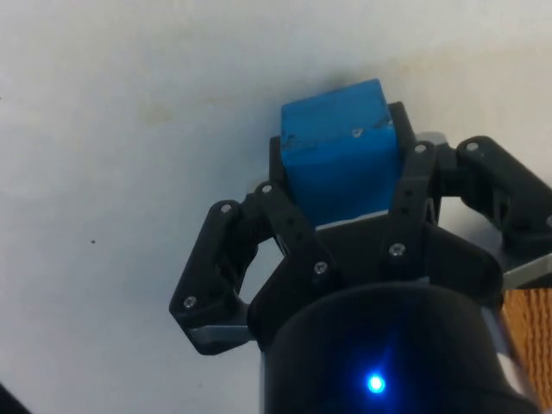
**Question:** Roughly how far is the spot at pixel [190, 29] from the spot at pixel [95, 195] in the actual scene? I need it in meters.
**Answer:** 0.132

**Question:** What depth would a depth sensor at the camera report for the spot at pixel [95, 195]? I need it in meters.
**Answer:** 0.344

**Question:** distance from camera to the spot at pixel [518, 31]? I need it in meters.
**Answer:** 0.269

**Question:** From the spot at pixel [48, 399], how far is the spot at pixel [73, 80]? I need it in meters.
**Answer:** 0.342

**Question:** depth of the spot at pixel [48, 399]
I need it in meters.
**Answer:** 0.503

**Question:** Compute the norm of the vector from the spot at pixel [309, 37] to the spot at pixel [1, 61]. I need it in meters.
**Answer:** 0.167

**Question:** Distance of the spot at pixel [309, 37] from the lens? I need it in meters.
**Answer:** 0.274

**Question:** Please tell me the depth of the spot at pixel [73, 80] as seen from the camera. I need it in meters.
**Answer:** 0.293

